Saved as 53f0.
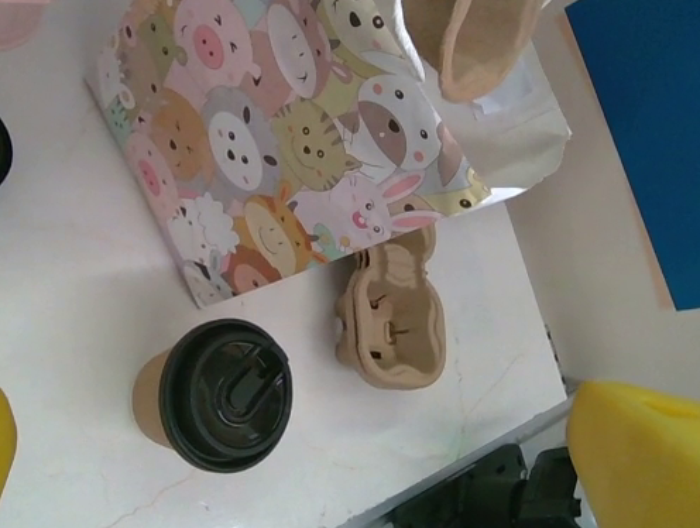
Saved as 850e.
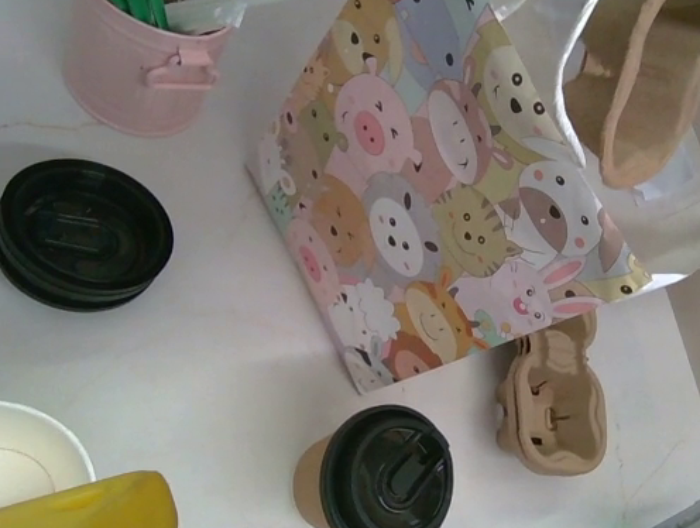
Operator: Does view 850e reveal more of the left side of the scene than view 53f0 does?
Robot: Yes.
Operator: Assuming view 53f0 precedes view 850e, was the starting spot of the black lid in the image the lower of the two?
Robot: No.
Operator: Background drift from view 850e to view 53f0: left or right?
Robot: Left.
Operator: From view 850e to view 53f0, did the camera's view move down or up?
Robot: Down.
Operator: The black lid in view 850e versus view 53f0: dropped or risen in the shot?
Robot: Dropped.
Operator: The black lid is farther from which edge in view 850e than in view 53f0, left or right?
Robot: Left.
